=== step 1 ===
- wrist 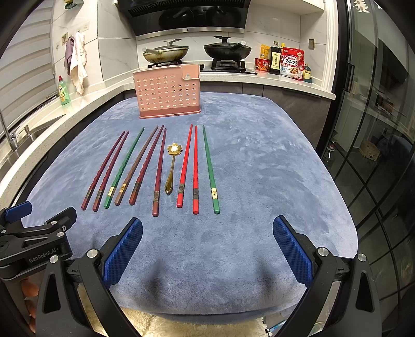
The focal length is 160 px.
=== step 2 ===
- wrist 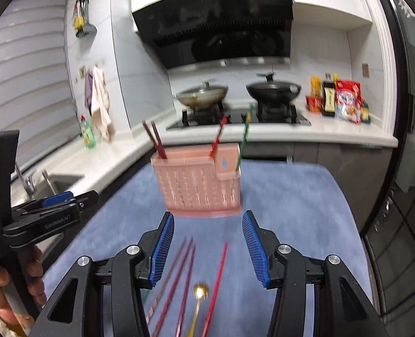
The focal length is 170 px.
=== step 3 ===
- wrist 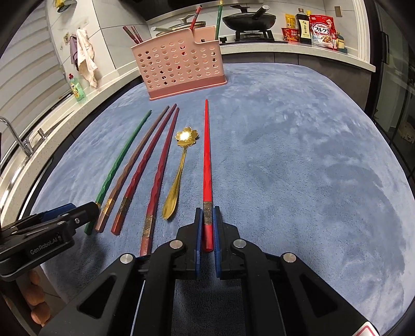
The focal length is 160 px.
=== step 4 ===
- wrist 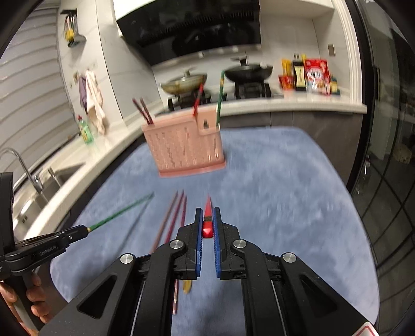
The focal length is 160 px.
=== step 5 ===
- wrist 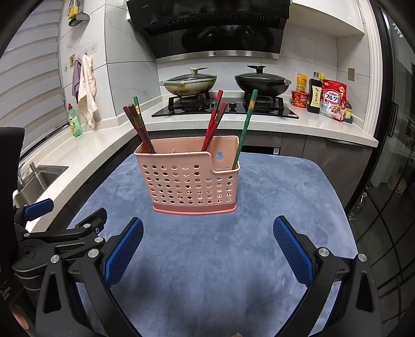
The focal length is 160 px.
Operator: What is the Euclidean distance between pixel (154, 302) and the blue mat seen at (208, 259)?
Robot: 11.9 cm
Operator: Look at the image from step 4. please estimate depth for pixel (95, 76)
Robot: 65.8 cm
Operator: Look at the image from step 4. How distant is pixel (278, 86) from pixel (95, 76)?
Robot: 130.8 cm
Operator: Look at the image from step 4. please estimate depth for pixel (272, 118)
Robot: 72.0 cm
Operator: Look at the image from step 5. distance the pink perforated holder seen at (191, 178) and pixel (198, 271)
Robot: 15.9 cm
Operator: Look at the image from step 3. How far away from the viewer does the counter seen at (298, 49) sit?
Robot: 46.7 cm
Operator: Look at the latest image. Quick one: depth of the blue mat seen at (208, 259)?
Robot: 24.7 cm
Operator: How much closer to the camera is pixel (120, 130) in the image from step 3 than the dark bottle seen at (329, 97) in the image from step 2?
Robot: 51.0 cm
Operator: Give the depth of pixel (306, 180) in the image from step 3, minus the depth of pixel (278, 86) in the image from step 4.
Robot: -92.9 cm
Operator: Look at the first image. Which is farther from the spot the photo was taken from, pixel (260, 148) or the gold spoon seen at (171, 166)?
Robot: Pixel (260, 148)
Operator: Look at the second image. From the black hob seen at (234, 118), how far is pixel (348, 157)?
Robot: 64.0 cm
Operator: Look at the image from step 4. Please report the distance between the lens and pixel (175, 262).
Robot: 6.6 cm
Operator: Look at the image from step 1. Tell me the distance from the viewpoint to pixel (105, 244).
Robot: 7.2 cm
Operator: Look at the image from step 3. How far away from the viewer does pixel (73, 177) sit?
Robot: 20.7 cm
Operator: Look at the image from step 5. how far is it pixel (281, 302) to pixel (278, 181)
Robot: 30.4 cm
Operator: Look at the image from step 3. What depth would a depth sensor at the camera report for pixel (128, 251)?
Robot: 11.4 cm
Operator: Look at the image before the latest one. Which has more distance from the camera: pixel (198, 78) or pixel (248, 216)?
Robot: Pixel (198, 78)
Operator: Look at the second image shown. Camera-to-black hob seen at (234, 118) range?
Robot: 93.1 cm
